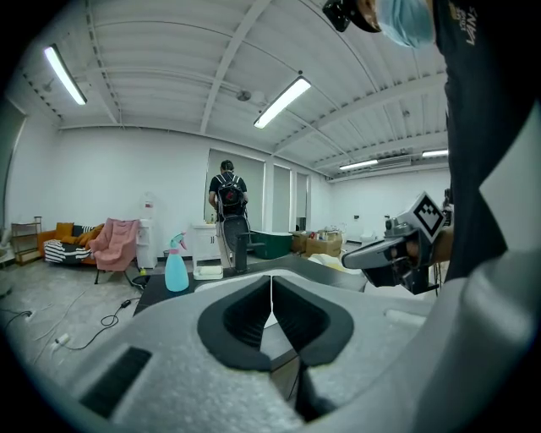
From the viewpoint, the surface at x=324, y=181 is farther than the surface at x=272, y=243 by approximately 2.1m.
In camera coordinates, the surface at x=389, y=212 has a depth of 3.4m.
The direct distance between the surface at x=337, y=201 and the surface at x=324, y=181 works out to 1.0m.
